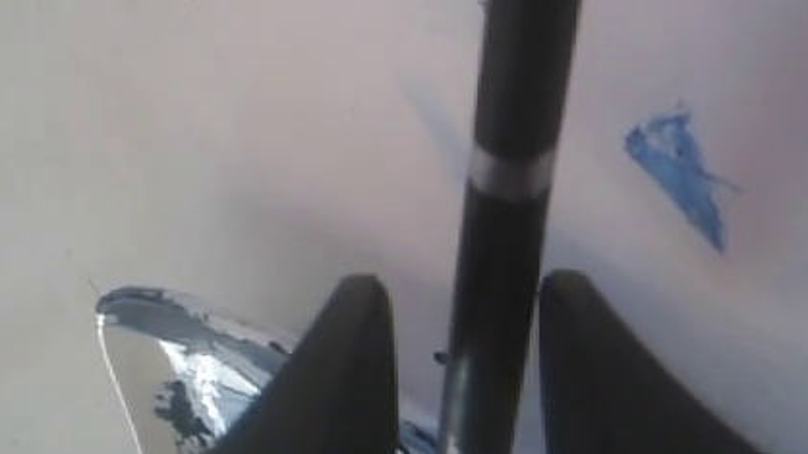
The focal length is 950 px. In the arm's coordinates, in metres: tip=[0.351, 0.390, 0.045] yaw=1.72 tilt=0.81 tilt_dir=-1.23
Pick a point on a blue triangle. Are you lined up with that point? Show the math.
Blue triangle: pixel (677, 172)
Spot straight below the gripper: (635, 236)
Gap right in the image ≈ 0.005 m
Gap up in the image ≈ 0.013 m
Image right, in the arm's axes = (cos(yaw), sin(yaw)) = (cos(1.72), sin(1.72)) = (-0.149, 0.989)
Image up, in the arm's axes = (-sin(yaw), cos(yaw)) = (-0.989, -0.149)
Move = gap right × image right + gap up × image up = 0.005 × (-0.149, 0.989) + 0.013 × (-0.989, -0.149) = (-0.014, 0.003) m
Target = tip + move = (0.351, 0.390) + (-0.014, 0.003) = (0.337, 0.393) m
Distance to move = √((-0.014)² + 0.003²) = 0.014 m
Lined up (within 0.02 m)? 0.014 < 0.02, so yes
